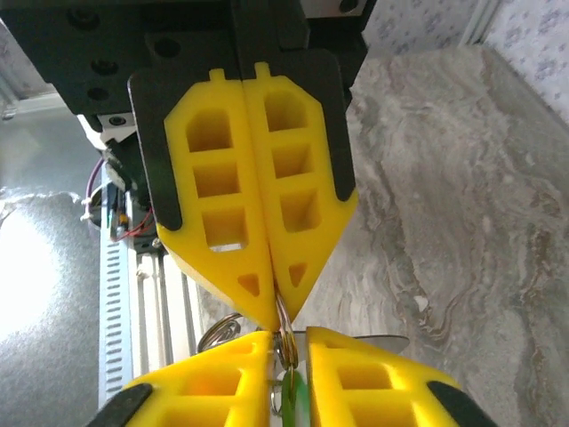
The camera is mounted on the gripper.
depth gap the surface at 551,90 vs the surface at 548,243 (centimeters): 17.0
depth at the surface at 368,27 (centimeters): 75.4
measured distance the surface at 122,229 to the surface at 551,90 (centimeters): 84.6
3D dist the surface at 447,332 to the surface at 548,243 (centimeters): 23.1
depth of the surface at 447,332 (centimeters): 45.1
lens-to-surface at 35,186 distance (centimeters): 55.9
